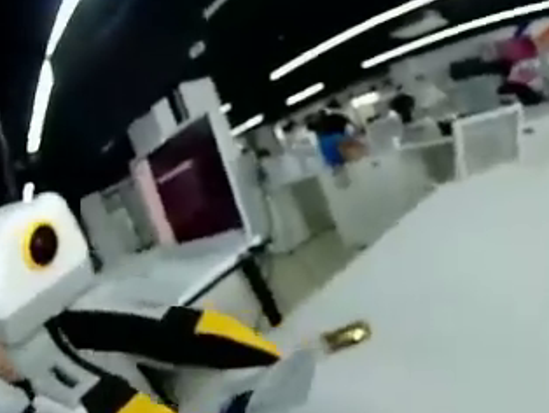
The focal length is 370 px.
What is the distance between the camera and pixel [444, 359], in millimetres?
325mm.
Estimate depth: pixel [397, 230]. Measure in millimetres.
800mm.
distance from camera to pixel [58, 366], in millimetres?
148mm.
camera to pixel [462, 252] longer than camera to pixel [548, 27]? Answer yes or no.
No.
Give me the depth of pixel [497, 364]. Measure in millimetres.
278mm.
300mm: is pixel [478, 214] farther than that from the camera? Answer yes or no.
Yes.
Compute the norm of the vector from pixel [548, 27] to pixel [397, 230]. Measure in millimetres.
3721mm.
